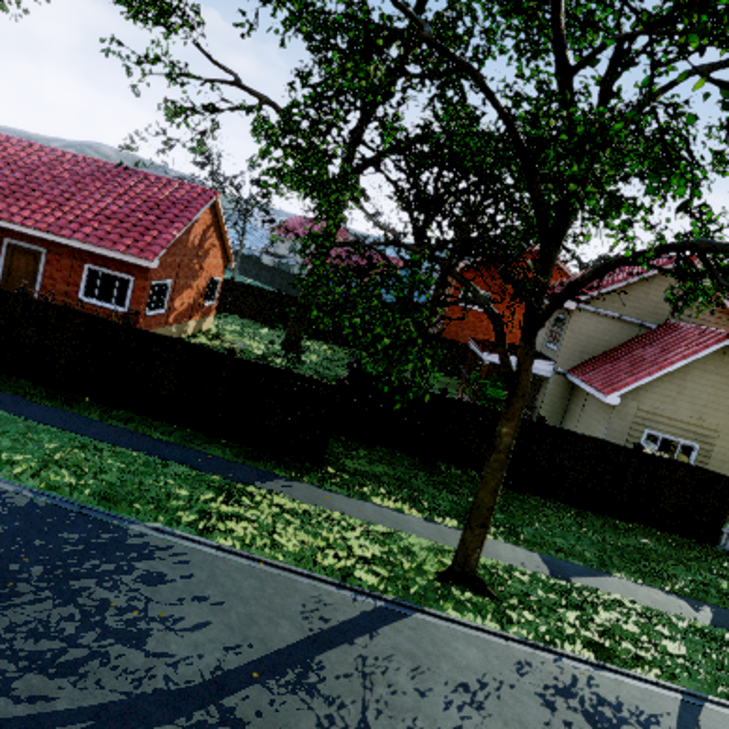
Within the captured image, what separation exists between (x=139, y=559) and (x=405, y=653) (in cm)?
479

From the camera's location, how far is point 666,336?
83.1 ft

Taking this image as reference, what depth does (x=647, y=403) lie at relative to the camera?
22651mm

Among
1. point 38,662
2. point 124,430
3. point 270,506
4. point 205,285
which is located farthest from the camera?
point 205,285

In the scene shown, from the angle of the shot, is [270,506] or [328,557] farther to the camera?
[270,506]

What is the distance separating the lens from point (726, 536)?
63.1 ft

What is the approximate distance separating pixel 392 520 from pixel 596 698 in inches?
225

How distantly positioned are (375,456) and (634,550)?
24.8ft

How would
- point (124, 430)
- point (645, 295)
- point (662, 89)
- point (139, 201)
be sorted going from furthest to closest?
point (645, 295) > point (139, 201) > point (124, 430) > point (662, 89)

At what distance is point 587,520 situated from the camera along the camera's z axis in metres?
18.4

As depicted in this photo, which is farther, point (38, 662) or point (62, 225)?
point (62, 225)

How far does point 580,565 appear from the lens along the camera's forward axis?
605 inches

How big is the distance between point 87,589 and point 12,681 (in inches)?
80.5

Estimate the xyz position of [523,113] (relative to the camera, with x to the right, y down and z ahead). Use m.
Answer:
(2.10, -3.34, 7.98)

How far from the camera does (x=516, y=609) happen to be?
12.3 m

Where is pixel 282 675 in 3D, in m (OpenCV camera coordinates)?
(-1.20, 4.44, 8.66)

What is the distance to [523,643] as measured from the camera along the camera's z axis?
11.4 m

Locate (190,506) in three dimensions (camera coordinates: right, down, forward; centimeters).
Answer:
(-371, 300, 1262)

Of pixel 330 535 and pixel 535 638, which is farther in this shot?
pixel 330 535

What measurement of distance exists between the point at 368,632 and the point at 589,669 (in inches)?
166

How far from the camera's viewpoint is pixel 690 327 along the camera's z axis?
2470 centimetres

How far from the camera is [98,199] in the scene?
23982mm

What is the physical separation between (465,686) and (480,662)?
83cm
